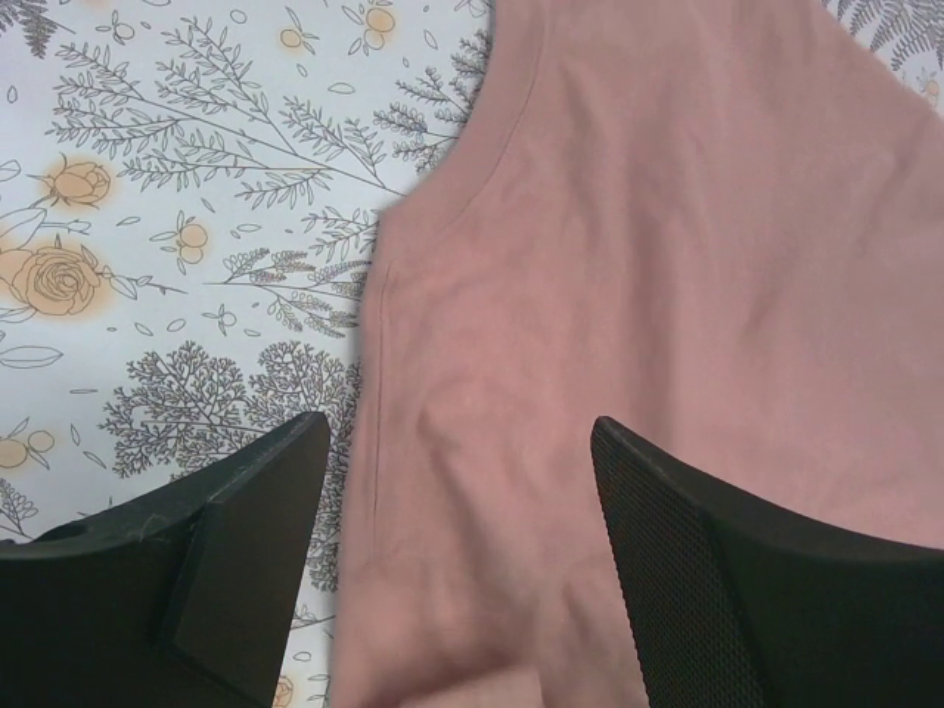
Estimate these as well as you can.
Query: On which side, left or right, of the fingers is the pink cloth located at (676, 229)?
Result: Right
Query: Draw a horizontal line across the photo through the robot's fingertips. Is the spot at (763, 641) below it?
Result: Yes
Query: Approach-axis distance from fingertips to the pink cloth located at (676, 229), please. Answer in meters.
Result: 0.173 meters
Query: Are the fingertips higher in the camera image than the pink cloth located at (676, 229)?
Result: No
